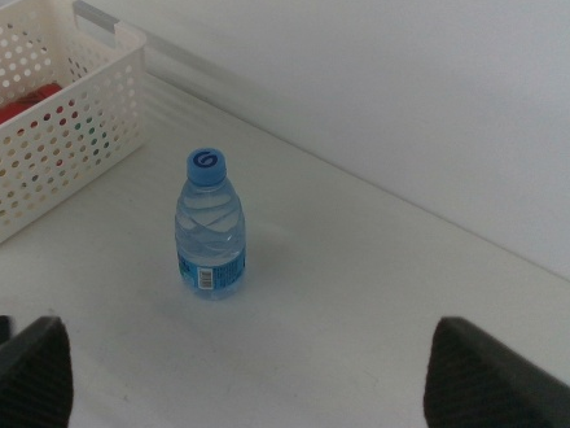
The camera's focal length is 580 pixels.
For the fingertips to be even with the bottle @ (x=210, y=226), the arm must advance 35.6 centimetres.
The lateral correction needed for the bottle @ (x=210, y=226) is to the left.
